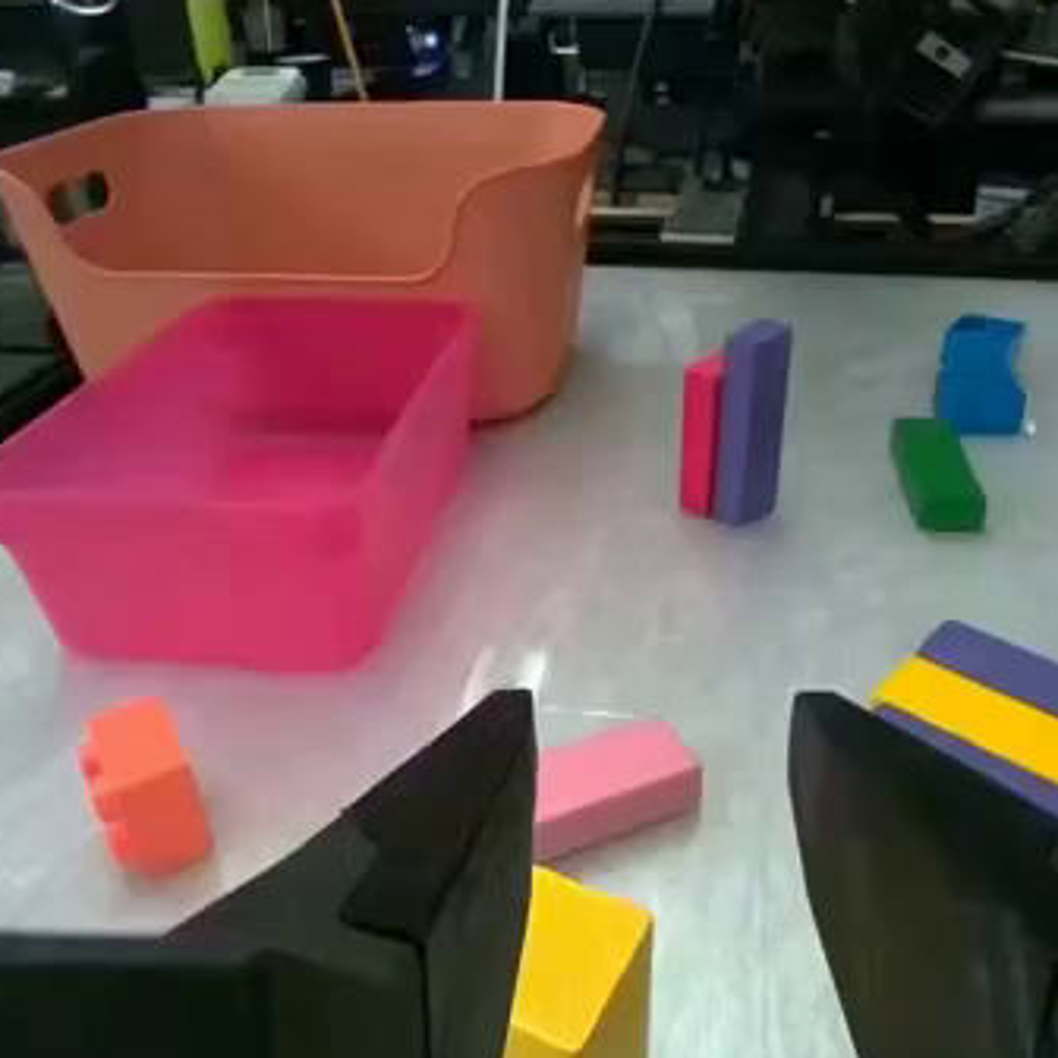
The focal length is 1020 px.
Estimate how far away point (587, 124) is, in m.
0.525
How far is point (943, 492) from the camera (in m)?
0.388
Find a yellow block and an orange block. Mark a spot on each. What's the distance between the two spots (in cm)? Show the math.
Yellow block: pixel (1018, 732), depth ≈ 27.8 cm
Orange block: pixel (136, 766), depth ≈ 25.1 cm
Difference in the image plane ≈ 23.1 cm
Depth difference = 27.8 - 25.1 = 2.7 cm
Straight-line distance = √(difference in the image plane² + depth difference²) = √(23.1² + 2.7²) = 23.3 cm
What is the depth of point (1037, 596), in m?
0.356
